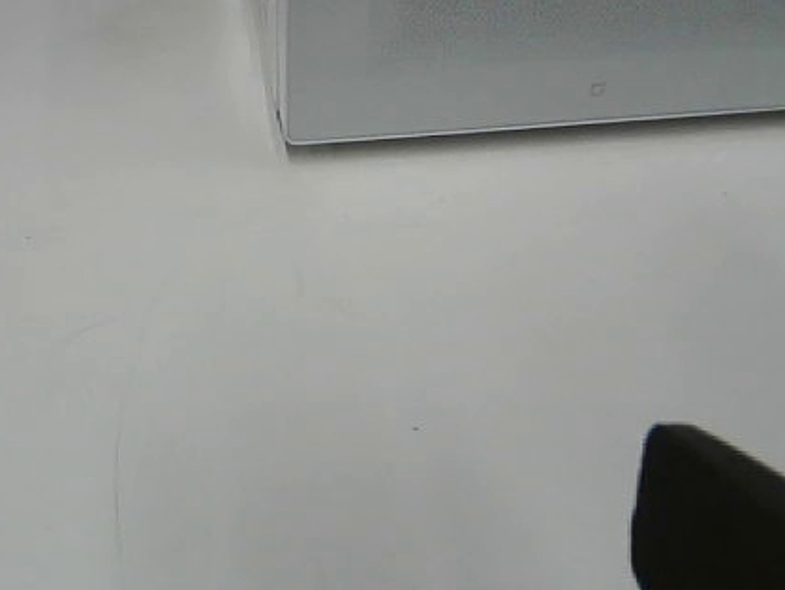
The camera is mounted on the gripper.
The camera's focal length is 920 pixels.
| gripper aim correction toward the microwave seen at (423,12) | right 8 cm, up 4 cm |
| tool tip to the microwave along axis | 37 cm |
